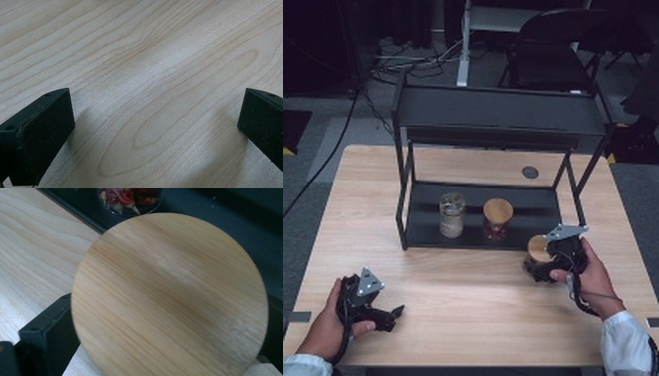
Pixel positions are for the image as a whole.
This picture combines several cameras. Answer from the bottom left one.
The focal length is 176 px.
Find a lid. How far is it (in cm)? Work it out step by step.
Location: (170, 293)
Edge pixels: (71, 297), (266, 297)
Apparent size = 266 − 71 = 195 px
Real size ≈ 6.7 cm
Distance = focal length × real size / apparent size = 176 × 6.7 / 195 = 6.0 cm
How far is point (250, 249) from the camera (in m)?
0.15
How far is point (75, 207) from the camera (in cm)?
15.7
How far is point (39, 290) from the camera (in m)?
0.15
